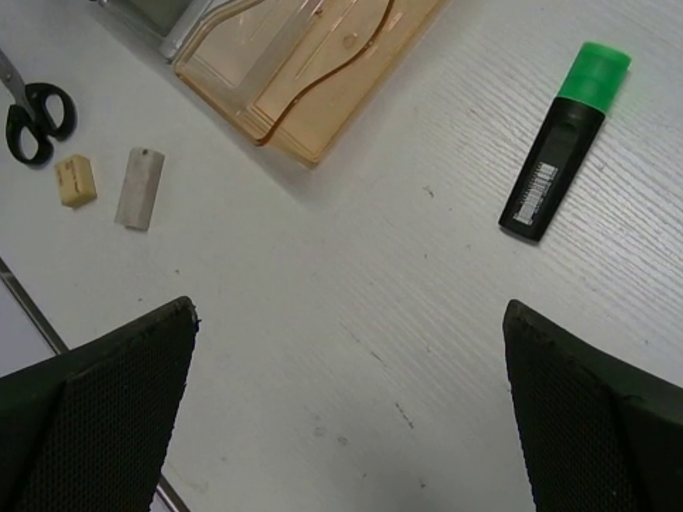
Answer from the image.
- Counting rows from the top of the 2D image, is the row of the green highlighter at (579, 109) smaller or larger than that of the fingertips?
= Smaller
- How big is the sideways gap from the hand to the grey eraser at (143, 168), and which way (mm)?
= left by 151
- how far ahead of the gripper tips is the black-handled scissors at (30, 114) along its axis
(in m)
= 0.27
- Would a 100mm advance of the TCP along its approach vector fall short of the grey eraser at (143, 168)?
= Yep
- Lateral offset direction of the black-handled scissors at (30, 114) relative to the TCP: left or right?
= left
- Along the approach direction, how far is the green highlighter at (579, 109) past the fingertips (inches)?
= 6
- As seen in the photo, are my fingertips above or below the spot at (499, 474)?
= Above
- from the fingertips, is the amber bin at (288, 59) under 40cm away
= Yep
